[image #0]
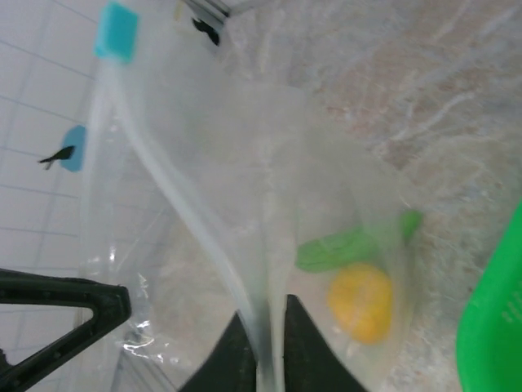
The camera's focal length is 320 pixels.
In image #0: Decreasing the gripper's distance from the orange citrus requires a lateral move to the right.
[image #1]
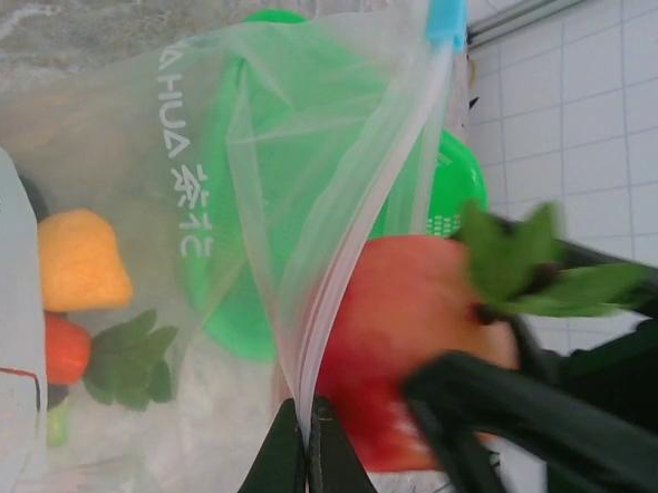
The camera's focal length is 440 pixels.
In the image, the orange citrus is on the left.
